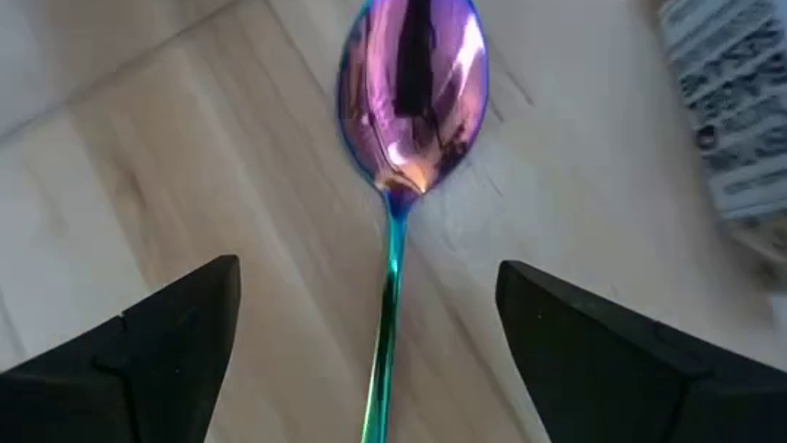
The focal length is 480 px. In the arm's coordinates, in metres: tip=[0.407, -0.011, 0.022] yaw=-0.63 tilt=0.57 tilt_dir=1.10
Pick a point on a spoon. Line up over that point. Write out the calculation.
Spoon: at (412, 79)
Spot straight below the gripper: (374, 282)
Gap right in the picture ~ 0.011 m
Gap up in the picture ~ 0.050 m
Picture right, in the arm's axes = (cos(yaw), sin(yaw)) = (cos(-0.63), sin(-0.63)) = (0.808, -0.589)
Picture up, in the arm's axes = (-sin(yaw), cos(yaw)) = (0.589, 0.808)
Move = gap right * picture right + gap up * picture up = 0.011 * (0.808, -0.589) + 0.050 * (0.589, 0.808) = (0.038, 0.034) m
Goal = tip + move = (0.407, -0.011) + (0.038, 0.034) = (0.445, 0.023) m
Distance to move = sqrt(0.038**2 + 0.034**2) = 0.051 m
Lined up before moving (within 0.02 m)? 0.051 >= 0.02, so no
